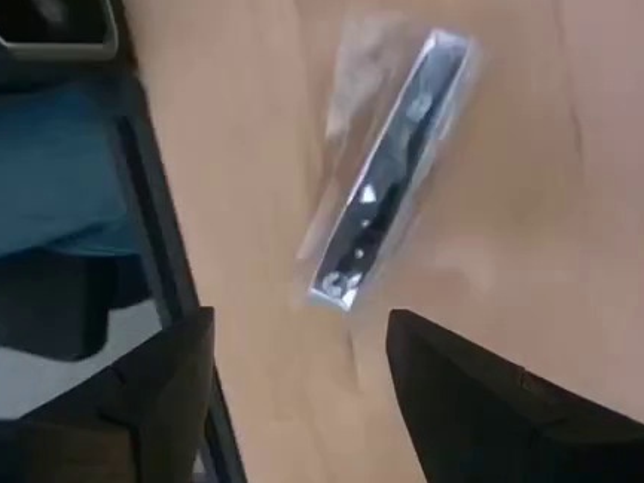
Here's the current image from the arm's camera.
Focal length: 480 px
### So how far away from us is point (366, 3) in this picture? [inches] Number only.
5.3

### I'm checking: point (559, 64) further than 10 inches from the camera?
no

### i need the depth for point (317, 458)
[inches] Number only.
7.6

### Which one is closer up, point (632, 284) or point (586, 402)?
point (586, 402)

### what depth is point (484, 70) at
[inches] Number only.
5.2

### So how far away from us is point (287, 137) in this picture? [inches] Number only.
6.0

